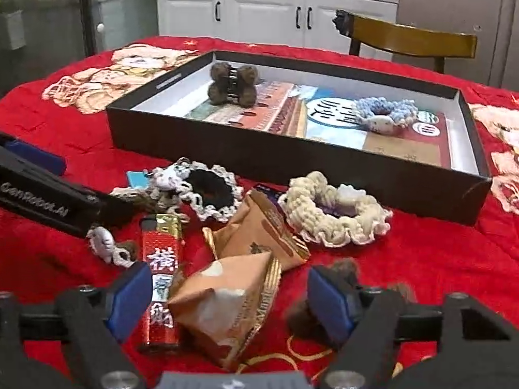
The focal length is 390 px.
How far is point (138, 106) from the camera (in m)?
0.376
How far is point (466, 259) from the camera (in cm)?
21.1
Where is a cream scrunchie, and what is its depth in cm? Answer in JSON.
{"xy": [308, 192], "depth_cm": 24.6}
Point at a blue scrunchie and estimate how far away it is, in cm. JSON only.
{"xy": [383, 115], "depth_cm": 34.8}
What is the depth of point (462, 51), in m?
0.937
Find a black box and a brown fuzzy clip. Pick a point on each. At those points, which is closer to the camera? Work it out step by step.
Black box: pixel (417, 188), depth ≈ 24.4 cm
Brown fuzzy clip: pixel (231, 85), depth ≈ 41.1 cm
Comparison: 24.4 < 41.1
Closer: black box
